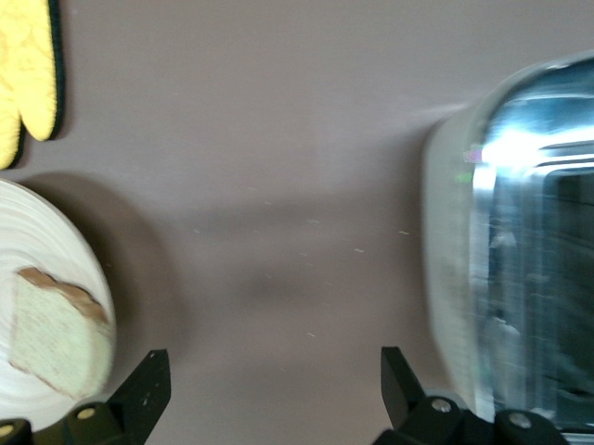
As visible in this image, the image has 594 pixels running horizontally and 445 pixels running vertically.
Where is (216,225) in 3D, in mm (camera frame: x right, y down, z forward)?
(-91, 2, 394)

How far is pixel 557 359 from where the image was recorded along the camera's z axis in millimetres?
181

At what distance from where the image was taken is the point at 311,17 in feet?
1.137

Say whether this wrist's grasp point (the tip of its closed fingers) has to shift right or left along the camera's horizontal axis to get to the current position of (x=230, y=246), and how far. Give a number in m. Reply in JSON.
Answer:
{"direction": "left", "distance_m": 0.064}

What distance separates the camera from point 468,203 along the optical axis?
19.3 cm

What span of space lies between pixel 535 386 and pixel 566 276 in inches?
2.34

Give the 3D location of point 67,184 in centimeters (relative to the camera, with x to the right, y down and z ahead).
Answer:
(-27.7, -4.8, 42.5)

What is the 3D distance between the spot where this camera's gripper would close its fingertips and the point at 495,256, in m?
0.118

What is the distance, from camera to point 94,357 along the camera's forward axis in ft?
1.291

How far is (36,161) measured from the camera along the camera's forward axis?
0.429 meters

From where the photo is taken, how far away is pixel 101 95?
401 mm

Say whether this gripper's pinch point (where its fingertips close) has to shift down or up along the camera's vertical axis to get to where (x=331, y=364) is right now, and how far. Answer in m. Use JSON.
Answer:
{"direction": "down", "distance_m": 0.095}

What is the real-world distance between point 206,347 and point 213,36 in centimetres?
34.1

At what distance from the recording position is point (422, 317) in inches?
14.43

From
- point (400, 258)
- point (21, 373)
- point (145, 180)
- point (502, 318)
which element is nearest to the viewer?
point (502, 318)

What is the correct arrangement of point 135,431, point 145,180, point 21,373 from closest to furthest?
point 135,431, point 145,180, point 21,373

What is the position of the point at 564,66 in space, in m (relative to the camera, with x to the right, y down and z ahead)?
(0.120, -0.072, 0.161)

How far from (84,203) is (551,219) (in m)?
0.454

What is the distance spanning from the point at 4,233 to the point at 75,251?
103 mm

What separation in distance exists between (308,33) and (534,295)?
0.301m

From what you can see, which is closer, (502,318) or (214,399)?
(502,318)

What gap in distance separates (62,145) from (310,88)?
29.9cm

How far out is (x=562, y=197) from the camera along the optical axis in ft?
0.555

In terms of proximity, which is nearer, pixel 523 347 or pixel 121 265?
pixel 523 347

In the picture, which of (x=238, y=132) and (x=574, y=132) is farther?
(x=238, y=132)

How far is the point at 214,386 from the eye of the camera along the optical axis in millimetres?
422

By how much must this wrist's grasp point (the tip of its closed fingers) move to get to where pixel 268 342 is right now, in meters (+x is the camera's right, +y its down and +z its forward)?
(-0.024, 0.073, 0.238)
